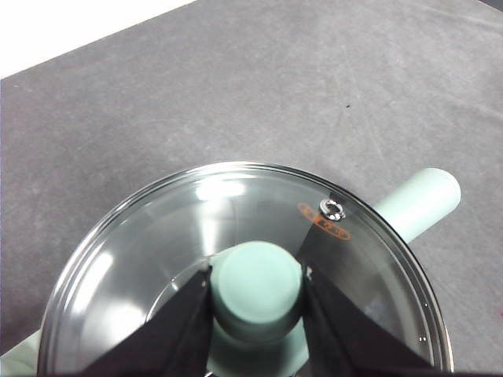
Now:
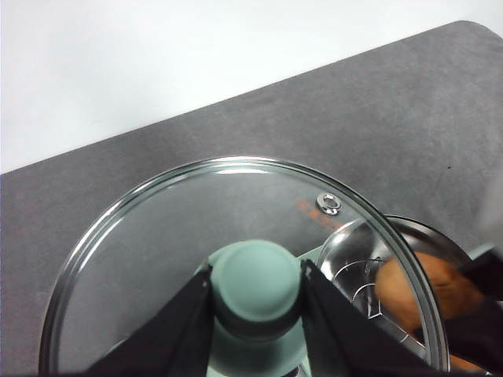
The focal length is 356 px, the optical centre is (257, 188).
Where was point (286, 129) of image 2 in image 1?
[123, 92]
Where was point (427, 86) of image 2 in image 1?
[310, 16]
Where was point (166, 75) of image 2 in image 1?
out of view
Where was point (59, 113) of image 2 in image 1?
out of view
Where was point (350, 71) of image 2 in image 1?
[211, 11]
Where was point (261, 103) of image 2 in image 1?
[85, 63]
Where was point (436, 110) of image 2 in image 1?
[324, 41]
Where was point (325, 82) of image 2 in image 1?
[178, 27]
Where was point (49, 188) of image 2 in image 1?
out of view
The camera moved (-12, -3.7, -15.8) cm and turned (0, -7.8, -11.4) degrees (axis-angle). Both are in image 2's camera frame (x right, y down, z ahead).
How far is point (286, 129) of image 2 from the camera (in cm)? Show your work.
In image 1: (123, 92)
Lens distortion: small
Corrected for the turn = (123, 92) rotated by (0, 7.8, 11.4) degrees = (196, 77)
Shift in x = 196 - 286 = -90 px
Pixels from centre = 196 - 257 = -61 px
Depth = (focal length · move right - pixels from centre · move ahead) / shift = (356 · (-12) - (-61) · (-15.8)) / (-90) = (-4272 - 963.8) / (-90) = -5235.8 / (-90) = 58.2 cm
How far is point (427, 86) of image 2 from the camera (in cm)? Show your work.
In image 1: (310, 16)
Lens distortion: small
Corrected for the turn = (310, 16) rotated by (0, 7.8, 11.4) degrees = (395, 29)
Shift in y = 29 - 86 = -57 px
Pixels from centre = 29 - 188 = -159 px
Depth = (focal length · move down - pixels from centre · move ahead) / shift = (356 · (-3.7) - (-159) · (-15.8)) / (-57) = (-1317.2 - 2512.2) / (-57) = -3829.4 / (-57) = 67.2 cm
